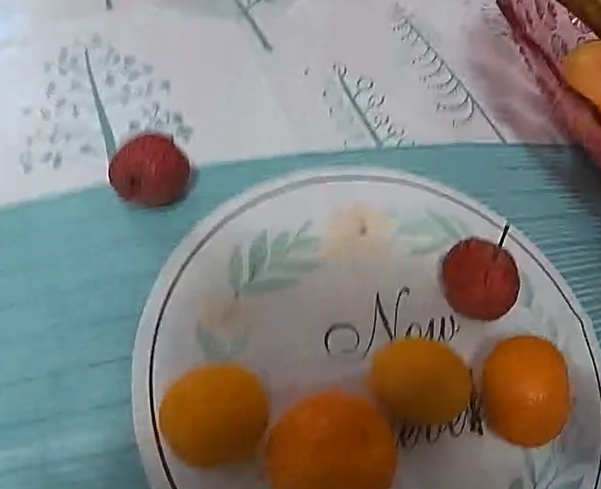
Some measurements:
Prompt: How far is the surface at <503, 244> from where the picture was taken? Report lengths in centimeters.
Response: 24.5

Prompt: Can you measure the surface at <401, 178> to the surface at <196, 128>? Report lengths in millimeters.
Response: 100

